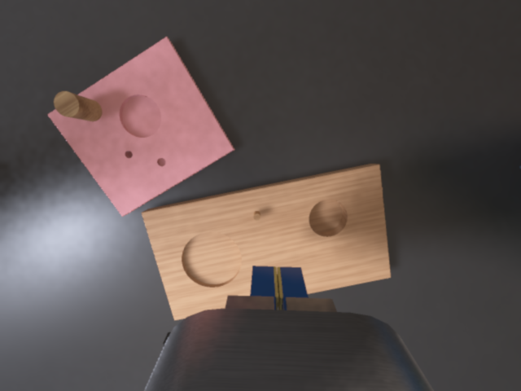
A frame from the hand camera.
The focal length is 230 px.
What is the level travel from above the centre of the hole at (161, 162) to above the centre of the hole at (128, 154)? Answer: 1.0 inches
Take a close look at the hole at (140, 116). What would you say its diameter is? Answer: 1.2 inches
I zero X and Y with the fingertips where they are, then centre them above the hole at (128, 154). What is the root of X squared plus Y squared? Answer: 5.2 inches
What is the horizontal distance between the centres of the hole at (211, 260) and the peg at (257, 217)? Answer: 2.1 inches
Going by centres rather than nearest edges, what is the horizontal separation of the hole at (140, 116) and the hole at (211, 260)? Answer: 4.8 inches
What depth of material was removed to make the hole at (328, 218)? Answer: 0.4 inches
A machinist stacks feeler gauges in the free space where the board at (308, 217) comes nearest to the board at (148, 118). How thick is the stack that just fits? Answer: 0.2 inches
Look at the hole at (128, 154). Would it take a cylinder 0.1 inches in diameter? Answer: yes
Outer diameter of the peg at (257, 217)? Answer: 0.2 inches
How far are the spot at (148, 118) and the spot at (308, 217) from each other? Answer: 5.7 inches
